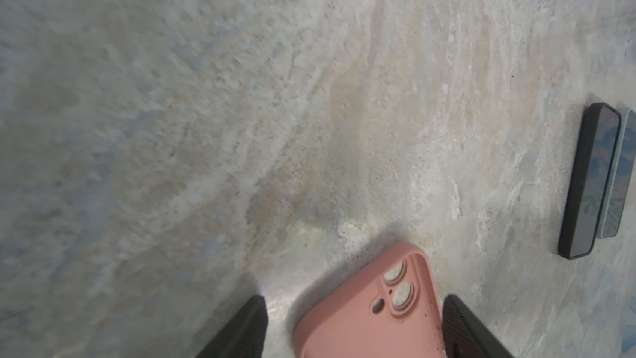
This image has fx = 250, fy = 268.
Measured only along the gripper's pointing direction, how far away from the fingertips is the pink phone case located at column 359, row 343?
0.6 inches
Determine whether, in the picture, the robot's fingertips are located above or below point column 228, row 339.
Above
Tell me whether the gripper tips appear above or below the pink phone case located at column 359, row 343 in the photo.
Above
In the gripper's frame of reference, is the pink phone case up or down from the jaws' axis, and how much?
Down: 1.8 inches
